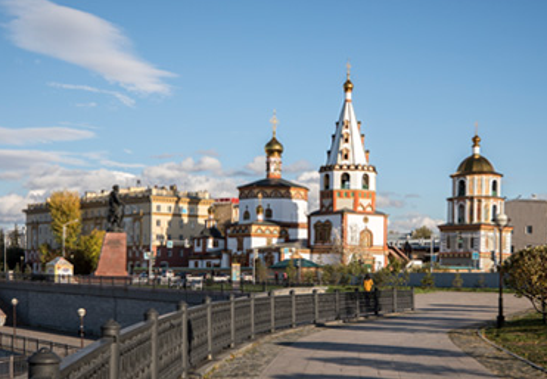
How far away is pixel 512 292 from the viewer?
177 feet

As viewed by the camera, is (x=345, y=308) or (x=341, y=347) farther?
(x=345, y=308)

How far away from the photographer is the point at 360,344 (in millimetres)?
18543

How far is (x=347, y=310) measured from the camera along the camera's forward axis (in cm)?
2673

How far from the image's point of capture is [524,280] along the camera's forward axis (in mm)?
22997

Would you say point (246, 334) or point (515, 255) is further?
point (515, 255)

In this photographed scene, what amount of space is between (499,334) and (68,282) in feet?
133

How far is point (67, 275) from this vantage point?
5747 centimetres

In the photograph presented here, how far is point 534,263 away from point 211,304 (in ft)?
42.1

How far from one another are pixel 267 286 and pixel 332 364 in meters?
30.5

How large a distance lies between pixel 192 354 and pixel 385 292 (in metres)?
19.4

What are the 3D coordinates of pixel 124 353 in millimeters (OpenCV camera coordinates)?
(-1623, 1788, 7669)

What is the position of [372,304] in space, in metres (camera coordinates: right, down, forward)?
(4.12, 4.81, 29.21)

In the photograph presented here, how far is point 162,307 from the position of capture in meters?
42.8

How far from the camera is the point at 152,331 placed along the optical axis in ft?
30.3

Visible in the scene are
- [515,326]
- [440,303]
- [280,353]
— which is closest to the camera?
[280,353]

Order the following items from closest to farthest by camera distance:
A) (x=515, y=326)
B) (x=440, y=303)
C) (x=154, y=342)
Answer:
(x=154, y=342), (x=515, y=326), (x=440, y=303)

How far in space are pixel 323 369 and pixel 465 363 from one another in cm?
331

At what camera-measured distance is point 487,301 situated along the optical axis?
43.1 meters

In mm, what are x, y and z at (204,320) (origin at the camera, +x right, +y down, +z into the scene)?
(-1361, 2586, 13813)

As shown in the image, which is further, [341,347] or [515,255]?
[515,255]

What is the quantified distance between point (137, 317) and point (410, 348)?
107 feet

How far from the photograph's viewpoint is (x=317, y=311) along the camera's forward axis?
24209mm
